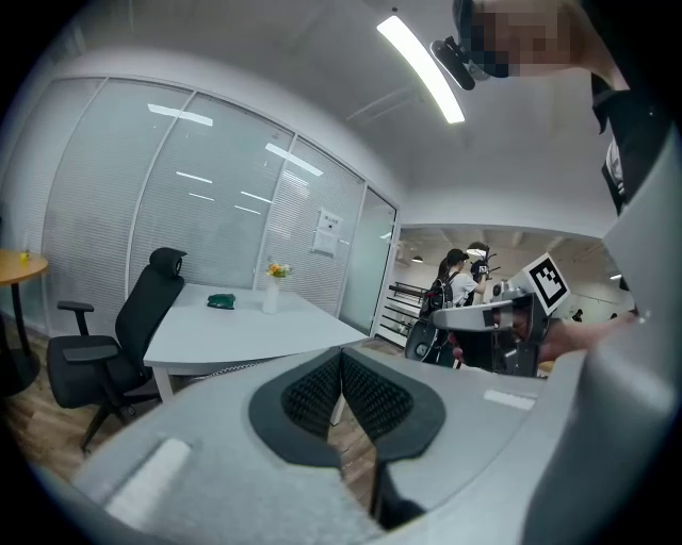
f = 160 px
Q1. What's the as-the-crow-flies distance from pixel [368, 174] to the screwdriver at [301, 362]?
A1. Can't see any screwdriver.

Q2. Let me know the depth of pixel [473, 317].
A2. Approximately 0.14 m.

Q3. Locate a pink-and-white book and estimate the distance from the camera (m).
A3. Not found.

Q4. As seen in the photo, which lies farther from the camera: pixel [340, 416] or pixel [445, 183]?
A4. Pixel [445, 183].

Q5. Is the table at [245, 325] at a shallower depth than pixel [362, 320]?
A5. Yes.

